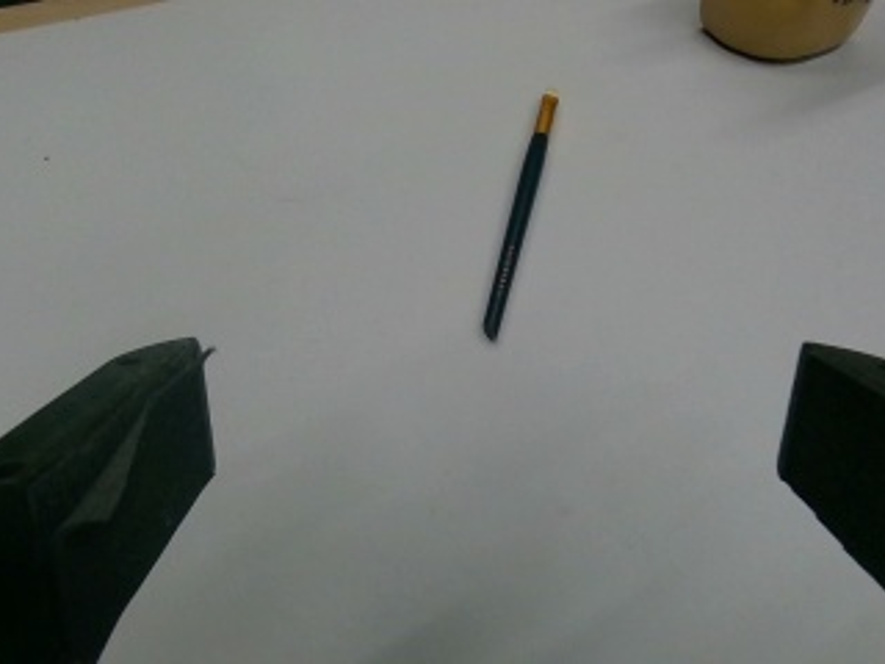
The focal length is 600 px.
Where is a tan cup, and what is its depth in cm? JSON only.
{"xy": [775, 31], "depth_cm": 29.3}
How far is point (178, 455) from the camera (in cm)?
8.0
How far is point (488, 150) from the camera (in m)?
0.251
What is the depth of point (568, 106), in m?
0.276
